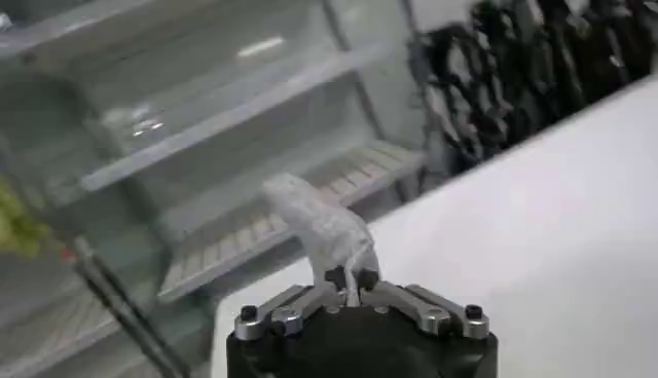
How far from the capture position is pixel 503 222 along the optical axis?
0.56 m

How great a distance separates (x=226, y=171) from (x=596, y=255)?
1.14 meters

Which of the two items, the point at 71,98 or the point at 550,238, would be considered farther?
the point at 71,98

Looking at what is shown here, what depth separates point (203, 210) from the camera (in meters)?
1.30

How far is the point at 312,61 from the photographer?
51.96 inches

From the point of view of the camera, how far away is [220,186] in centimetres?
130.1

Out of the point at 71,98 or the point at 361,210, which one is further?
the point at 361,210

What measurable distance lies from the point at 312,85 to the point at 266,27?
1.438ft

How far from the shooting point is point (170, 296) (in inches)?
37.92

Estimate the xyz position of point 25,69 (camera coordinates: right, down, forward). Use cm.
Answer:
(-79.0, -32.2, 87.6)

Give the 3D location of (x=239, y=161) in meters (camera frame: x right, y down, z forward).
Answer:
(-0.348, -0.122, 1.300)

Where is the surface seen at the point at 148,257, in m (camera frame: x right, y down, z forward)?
(-0.656, 0.231, 1.221)

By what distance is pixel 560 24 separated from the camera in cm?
130.6

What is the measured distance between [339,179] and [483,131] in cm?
56.7

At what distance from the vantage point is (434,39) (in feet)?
3.77

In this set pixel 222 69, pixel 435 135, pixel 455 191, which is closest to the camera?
pixel 455 191

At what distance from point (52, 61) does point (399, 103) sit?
1.15m

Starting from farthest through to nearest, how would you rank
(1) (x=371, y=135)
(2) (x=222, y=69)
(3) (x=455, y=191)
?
(1) (x=371, y=135)
(2) (x=222, y=69)
(3) (x=455, y=191)

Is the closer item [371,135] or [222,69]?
[222,69]

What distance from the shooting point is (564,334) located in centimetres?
36.0

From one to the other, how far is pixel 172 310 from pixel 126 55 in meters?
0.91

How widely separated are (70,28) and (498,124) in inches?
53.10

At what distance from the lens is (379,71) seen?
1344mm
